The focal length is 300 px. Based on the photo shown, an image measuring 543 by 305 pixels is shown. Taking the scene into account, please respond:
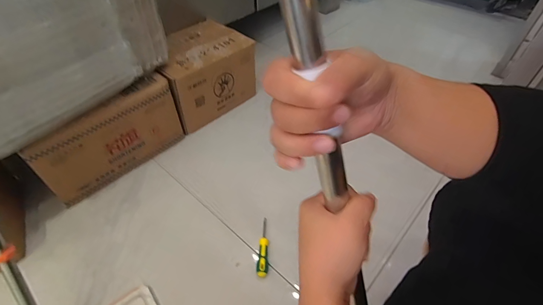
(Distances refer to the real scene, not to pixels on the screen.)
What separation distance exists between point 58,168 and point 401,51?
1.63 m

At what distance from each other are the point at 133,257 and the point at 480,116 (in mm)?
757

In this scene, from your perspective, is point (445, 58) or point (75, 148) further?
point (445, 58)

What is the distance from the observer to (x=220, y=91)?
40.33 inches

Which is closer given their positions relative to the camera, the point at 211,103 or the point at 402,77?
the point at 402,77

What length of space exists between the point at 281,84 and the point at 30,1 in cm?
60.6

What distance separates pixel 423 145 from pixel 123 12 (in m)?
0.73

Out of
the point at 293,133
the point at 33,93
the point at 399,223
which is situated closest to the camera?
the point at 293,133

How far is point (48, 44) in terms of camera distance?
59.3cm

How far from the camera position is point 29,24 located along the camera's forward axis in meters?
0.55

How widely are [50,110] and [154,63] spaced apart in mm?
291

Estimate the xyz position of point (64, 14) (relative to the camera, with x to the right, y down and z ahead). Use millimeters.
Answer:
(-405, -271, 590)

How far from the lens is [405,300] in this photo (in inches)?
15.84

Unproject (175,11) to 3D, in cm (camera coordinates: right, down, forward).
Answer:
(-34.6, -50.8, 108.3)

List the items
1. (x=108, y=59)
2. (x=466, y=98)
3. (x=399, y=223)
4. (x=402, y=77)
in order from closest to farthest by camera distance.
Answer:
(x=402, y=77) < (x=466, y=98) < (x=108, y=59) < (x=399, y=223)

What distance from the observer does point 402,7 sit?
5.508ft

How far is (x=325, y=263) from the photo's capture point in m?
0.23

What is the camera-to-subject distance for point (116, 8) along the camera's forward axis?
68.2 centimetres

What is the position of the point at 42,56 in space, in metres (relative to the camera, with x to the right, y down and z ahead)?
(-0.455, -0.190, 0.597)

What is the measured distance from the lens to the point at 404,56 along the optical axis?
1.64 metres

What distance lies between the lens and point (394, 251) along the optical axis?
0.76m

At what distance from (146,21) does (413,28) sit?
4.672 feet

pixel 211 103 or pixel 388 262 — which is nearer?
pixel 388 262
